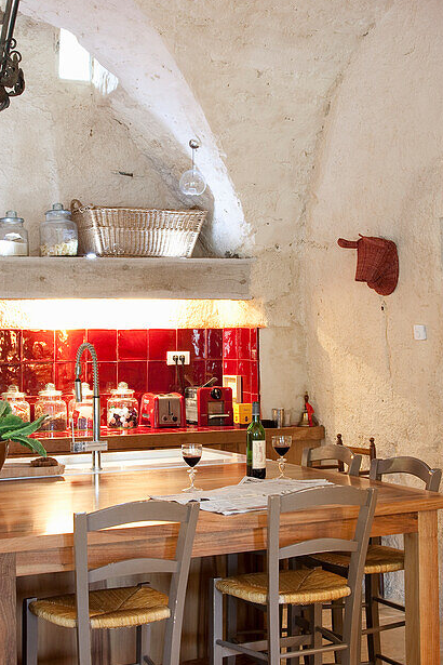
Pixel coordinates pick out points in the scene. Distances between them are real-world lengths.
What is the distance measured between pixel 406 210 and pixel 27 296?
2326 millimetres

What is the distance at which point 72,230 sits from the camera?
630cm

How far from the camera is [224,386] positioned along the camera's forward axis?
6.94 metres

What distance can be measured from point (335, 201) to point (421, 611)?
320 centimetres

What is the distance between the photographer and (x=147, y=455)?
4800 mm

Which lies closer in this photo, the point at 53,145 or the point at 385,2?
the point at 385,2

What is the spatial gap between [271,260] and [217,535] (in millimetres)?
3617

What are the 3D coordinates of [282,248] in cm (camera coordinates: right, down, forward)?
(41, -57, 668)

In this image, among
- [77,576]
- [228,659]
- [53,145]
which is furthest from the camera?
[53,145]

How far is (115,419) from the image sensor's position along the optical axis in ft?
21.2

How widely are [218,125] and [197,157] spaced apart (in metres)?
0.51

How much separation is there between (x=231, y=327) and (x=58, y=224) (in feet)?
4.57

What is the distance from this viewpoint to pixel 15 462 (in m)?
4.69

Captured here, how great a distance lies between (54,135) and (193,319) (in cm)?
156

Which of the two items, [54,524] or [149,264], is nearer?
[54,524]

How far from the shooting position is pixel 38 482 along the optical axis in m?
4.10

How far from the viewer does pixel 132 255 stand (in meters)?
6.36

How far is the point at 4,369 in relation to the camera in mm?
6370

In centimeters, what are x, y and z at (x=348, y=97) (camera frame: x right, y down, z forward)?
(78, -144, 605)

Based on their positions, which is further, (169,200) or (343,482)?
(169,200)

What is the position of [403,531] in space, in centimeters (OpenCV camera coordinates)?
(68, 74, 369)

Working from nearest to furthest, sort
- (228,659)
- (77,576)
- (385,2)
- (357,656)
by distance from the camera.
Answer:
(77,576) → (357,656) → (228,659) → (385,2)

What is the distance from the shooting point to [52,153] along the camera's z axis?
21.6 ft
